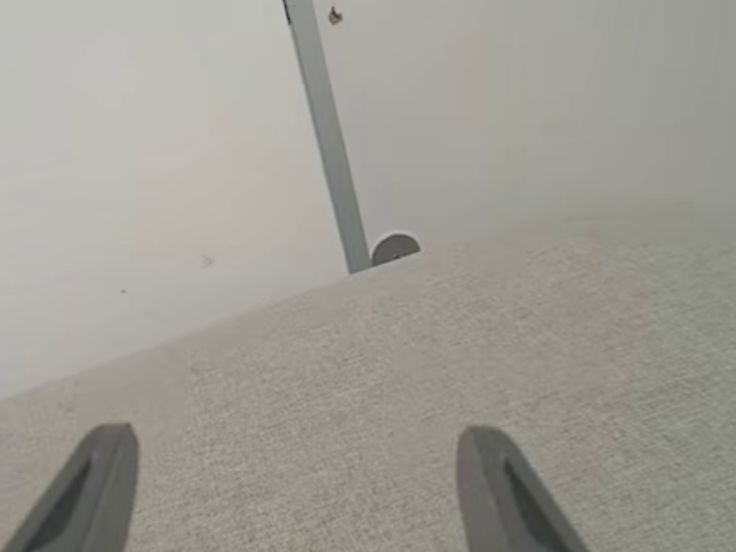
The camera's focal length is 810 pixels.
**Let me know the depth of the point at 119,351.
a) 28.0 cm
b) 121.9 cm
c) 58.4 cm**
c

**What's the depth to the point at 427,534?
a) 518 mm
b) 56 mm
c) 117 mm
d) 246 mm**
d

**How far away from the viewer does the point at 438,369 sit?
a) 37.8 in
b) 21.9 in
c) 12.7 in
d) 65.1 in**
c

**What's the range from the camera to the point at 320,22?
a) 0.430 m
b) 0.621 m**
b

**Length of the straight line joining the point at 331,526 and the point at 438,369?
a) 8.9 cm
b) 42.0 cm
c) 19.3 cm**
a

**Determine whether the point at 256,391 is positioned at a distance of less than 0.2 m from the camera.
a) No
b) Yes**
a

